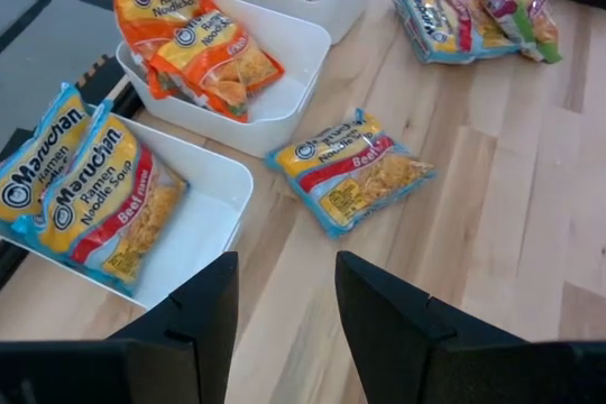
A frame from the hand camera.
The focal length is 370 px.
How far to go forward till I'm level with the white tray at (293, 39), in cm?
35.6 cm.
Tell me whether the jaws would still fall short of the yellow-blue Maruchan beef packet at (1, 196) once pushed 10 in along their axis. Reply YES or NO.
NO.
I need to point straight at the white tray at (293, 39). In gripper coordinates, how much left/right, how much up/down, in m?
Right: 0.034 m, then up: 0.092 m.
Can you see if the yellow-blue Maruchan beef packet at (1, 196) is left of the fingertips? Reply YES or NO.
YES.
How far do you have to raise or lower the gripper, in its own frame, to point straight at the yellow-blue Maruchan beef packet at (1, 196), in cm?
Down: 3.1 cm.
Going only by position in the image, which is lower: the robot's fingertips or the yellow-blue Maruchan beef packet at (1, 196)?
The robot's fingertips.
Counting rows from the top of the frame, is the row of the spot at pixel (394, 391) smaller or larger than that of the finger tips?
Larger.
